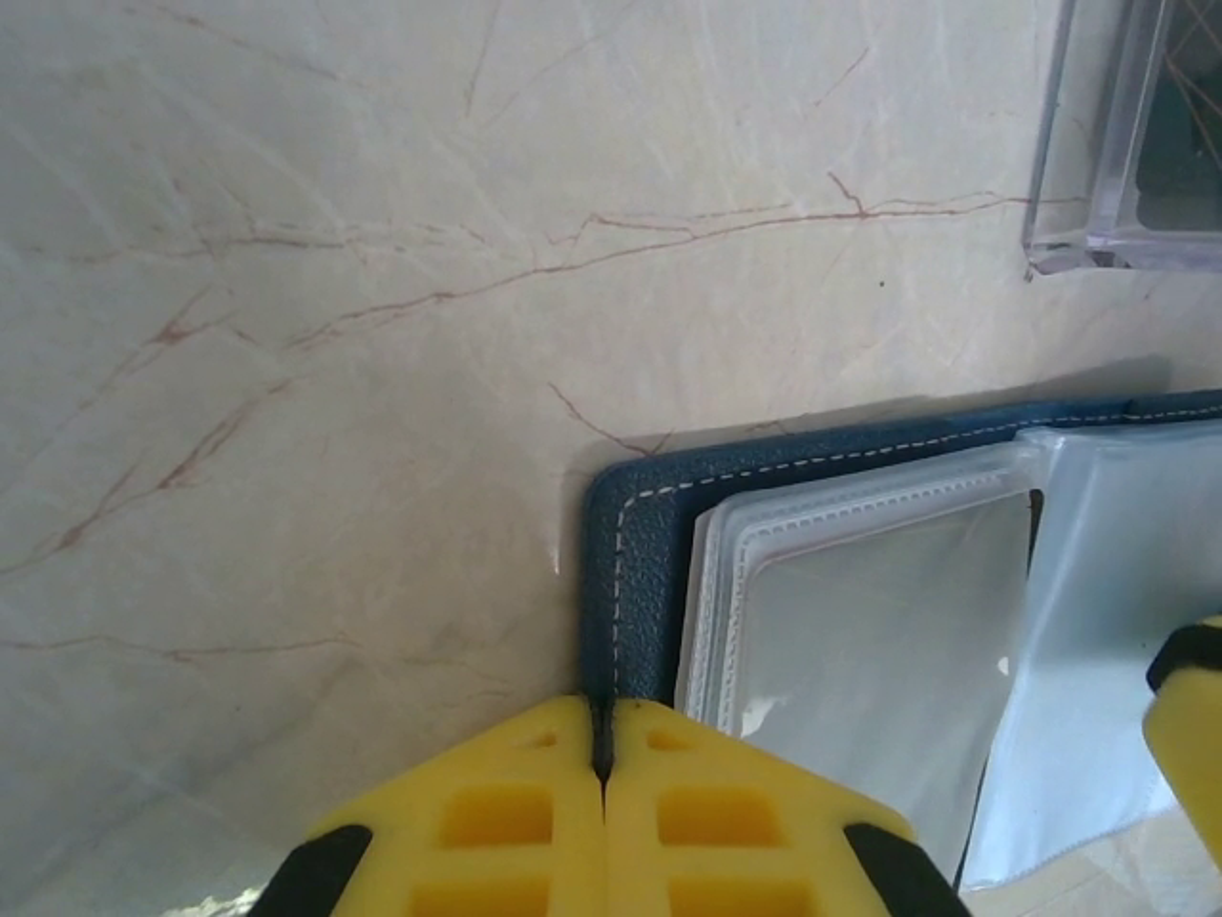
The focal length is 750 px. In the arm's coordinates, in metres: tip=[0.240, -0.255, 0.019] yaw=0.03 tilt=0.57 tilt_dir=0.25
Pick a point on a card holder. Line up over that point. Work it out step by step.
Card holder: at (640, 554)
Where the gripper would land: (589, 726)
Offset right in the picture: about 0.005 m
Offset up in the picture: about 0.025 m
Picture right, in the arm's axes = (cos(yaw), sin(yaw)) = (cos(0.03), sin(0.03)) = (1.000, 0.030)
Picture up, in the arm's axes = (-sin(yaw), cos(yaw)) = (-0.030, 1.000)
Move = offset right * picture right + offset up * picture up = 0.005 * (1.000, 0.030) + 0.025 * (-0.030, 1.000) = (0.004, 0.025) m
Goal = tip + move = (0.240, -0.255) + (0.004, 0.025) = (0.244, -0.230) m
Distance to move = sqrt(0.004^2 + 0.025^2) = 0.025 m
Lined up already (within 0.02 m)? 0.025 >= 0.02, so no
